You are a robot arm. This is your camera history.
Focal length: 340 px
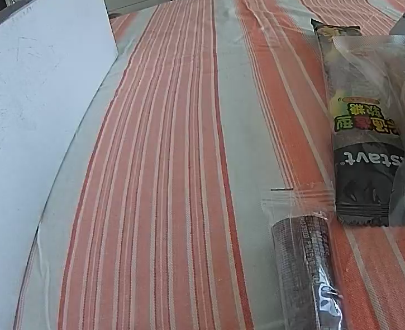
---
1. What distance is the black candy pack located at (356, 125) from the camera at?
15.9cm
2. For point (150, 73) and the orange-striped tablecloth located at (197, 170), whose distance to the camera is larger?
point (150, 73)
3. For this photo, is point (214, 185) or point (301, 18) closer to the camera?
point (214, 185)
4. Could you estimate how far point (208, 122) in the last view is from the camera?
20.9cm
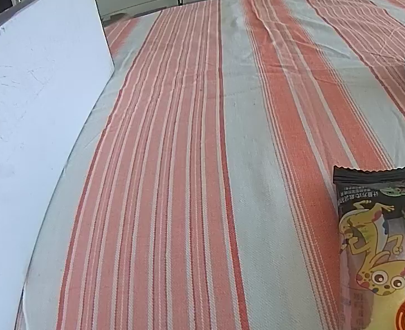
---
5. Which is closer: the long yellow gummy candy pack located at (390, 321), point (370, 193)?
the long yellow gummy candy pack located at (390, 321)
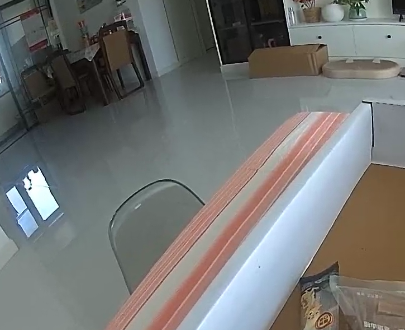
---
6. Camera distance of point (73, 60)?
394.2cm
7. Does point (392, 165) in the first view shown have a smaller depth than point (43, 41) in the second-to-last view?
yes
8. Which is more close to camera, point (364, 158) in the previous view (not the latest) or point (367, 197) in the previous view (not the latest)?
point (367, 197) in the previous view (not the latest)
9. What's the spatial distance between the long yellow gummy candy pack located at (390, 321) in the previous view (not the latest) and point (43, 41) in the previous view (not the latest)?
23.4cm
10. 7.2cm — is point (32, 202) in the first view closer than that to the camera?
no
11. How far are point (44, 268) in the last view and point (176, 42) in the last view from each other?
340.2cm
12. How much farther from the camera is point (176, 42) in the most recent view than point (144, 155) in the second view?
412.2cm
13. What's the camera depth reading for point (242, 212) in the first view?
14.9cm
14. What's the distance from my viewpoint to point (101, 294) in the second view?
13.6cm
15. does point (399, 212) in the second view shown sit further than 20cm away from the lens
no
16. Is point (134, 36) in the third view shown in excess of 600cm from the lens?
no
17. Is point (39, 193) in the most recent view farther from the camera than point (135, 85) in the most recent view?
no
